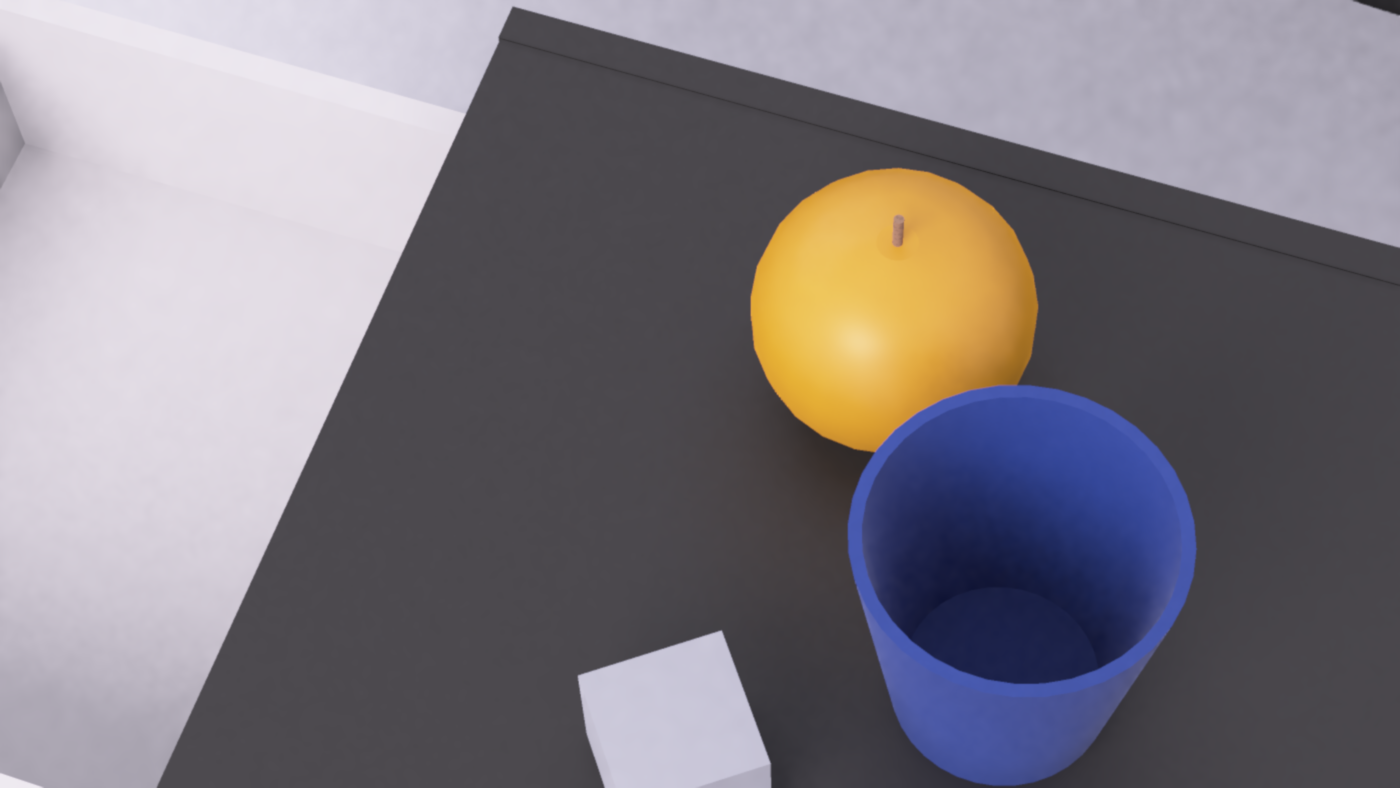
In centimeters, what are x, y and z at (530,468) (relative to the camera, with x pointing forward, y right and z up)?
(75.9, -4.2, -1.8)

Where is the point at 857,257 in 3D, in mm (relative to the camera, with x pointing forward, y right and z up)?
(712, 37, 32)

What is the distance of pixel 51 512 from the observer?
0.873 meters

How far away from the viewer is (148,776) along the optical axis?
0.833 m

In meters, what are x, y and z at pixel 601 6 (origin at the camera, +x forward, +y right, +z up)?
(1.232, -0.040, 0.156)

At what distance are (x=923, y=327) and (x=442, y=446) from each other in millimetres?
131

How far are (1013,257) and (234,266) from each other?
11.12 inches

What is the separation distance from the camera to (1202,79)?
1.207 m

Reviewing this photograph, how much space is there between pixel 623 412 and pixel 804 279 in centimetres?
7.3

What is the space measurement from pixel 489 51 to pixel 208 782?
55.2 centimetres

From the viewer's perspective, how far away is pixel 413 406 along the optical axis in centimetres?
76.8

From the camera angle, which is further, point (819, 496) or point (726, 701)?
point (819, 496)

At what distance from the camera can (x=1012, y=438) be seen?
68.7 centimetres

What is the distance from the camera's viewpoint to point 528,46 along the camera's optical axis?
0.820 metres

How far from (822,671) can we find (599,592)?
58mm

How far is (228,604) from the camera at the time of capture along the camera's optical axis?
0.857 meters

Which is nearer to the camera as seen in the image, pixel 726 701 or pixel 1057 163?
pixel 726 701

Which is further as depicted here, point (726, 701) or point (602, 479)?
point (602, 479)

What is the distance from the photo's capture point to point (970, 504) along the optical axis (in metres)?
0.706

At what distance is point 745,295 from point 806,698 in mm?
112

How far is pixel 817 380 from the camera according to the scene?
2.354 ft
